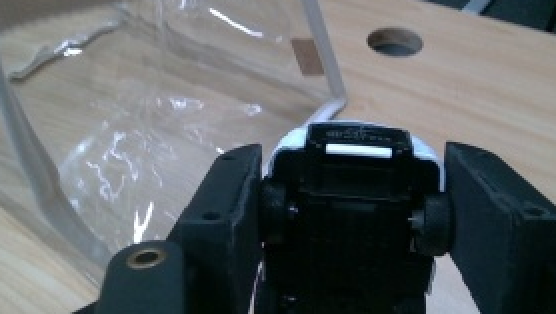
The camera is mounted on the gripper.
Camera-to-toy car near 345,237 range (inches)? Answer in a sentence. I'd estimate 3.7 inches.
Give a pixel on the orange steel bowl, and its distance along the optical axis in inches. I don't see the orange steel bowl anywhere in the frame.
